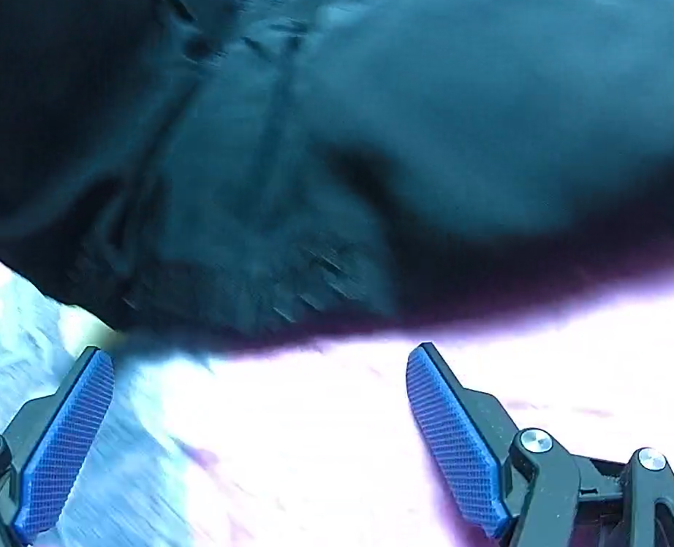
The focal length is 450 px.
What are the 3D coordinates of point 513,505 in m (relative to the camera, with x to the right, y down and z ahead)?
(0.034, 0.043, 0.071)

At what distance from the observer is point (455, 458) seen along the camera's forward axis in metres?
0.094

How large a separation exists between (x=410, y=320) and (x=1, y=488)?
118mm

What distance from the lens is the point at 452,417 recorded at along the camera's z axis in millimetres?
98

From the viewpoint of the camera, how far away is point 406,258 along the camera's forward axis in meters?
0.133

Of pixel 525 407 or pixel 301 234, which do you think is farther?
pixel 301 234

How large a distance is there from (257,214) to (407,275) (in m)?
0.054

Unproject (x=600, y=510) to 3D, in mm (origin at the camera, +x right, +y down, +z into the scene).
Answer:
(57, 49, 72)

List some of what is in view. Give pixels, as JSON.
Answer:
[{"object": "shorts", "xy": [512, 74]}]

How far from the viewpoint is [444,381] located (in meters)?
0.106

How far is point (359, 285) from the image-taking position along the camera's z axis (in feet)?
0.455

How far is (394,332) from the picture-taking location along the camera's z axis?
138mm

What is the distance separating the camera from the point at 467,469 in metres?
0.088

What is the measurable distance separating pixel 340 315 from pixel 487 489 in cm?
8.2

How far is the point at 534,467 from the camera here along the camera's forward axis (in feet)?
0.253

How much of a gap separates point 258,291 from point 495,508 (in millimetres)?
103

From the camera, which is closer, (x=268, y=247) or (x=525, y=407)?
(x=525, y=407)
